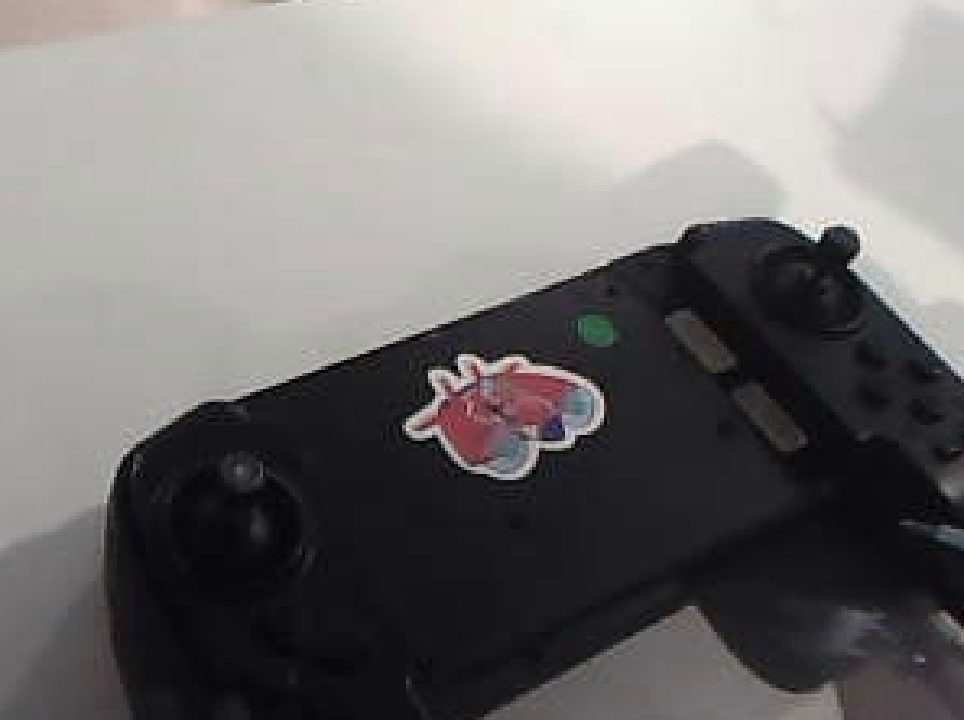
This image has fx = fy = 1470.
In reality, the cartoon sticker is 3.5 cm wide.
